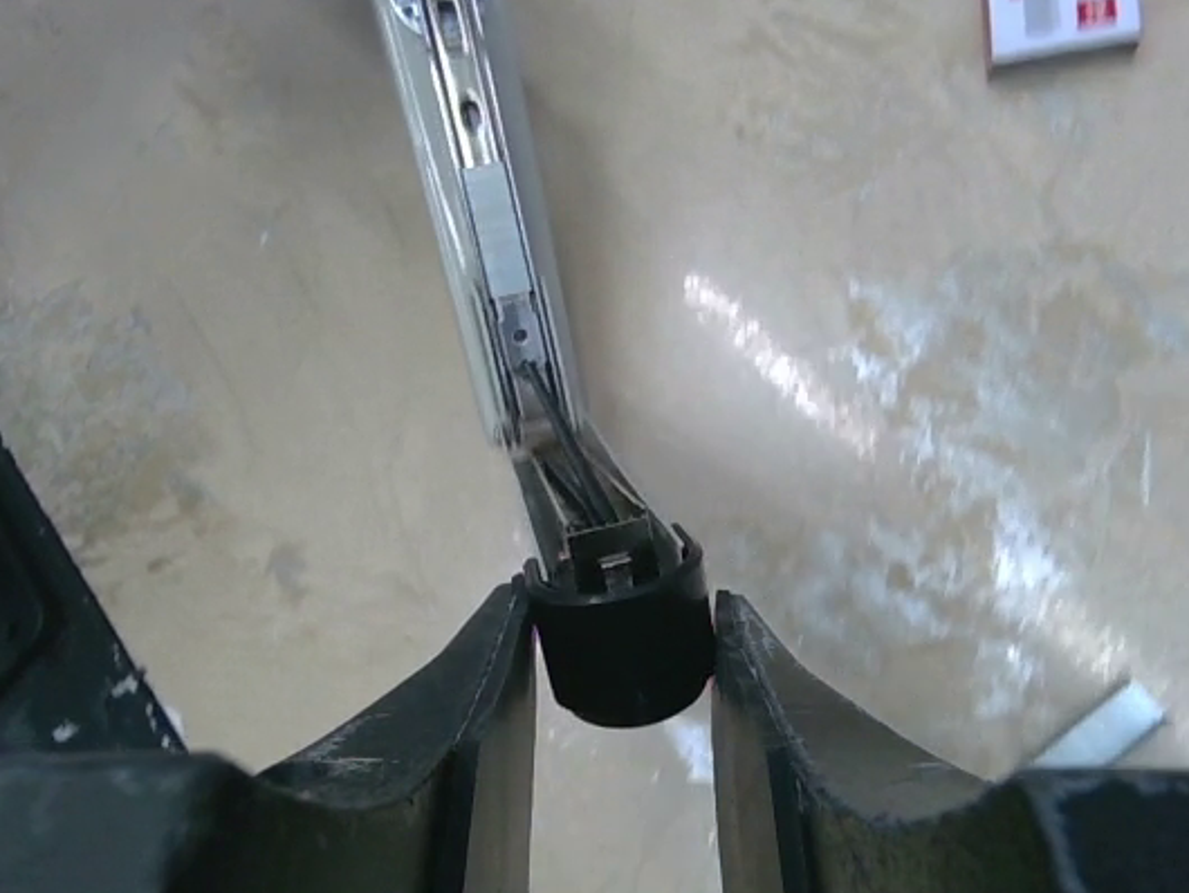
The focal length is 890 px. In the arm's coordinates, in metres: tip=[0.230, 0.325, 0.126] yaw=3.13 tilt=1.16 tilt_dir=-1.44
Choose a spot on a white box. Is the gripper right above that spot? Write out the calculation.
White box: at (1055, 3)
Spot straight below the gripper: (628, 611)
Offset right in the picture ~ 0.097 m
Offset up in the picture ~ 0.182 m
Picture right, in the arm's axes = (cos(yaw), sin(yaw)) = (cos(3.13), sin(3.13)) = (-1.000, 0.012)
Picture up, in the arm's axes = (-sin(yaw), cos(yaw)) = (-0.012, -1.000)
Move = offset right * picture right + offset up * picture up = 0.097 * (-1.000, 0.012) + 0.182 * (-0.012, -1.000) = (-0.099, -0.181) m
Target = tip + move = (0.230, 0.325) + (-0.099, -0.181) = (0.131, 0.144) m
Distance to move = sqrt((-0.099)**2 + (-0.181)**2) = 0.206 m
Lined up (within 0.02 m)? 0.206 >= 0.02, so no
